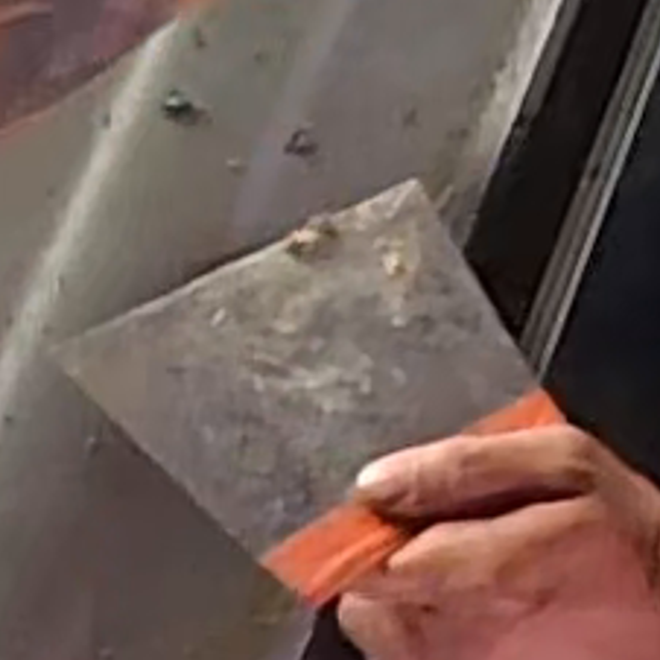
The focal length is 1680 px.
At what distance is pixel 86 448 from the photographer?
52.2cm

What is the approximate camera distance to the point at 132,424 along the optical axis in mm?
479

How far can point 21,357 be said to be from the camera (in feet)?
1.73

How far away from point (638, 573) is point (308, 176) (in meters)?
0.17

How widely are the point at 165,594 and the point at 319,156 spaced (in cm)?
15.3

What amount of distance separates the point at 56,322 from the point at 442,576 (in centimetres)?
15.0

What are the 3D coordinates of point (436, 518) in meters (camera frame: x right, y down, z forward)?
(0.030, 0.054, 0.484)

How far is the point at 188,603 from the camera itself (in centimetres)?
52.1

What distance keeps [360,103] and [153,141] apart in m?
0.07

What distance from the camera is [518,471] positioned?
1.590 ft

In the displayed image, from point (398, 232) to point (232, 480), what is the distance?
11.3 centimetres

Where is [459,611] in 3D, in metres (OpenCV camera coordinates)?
(0.036, 0.078, 0.473)

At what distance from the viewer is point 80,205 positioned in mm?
546

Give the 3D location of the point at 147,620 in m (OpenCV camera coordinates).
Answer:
(-0.056, 0.089, 0.518)

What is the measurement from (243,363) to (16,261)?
94 mm

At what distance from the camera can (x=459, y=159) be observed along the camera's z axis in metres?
0.56

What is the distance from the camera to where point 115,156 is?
54.9cm

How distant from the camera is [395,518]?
0.48 m
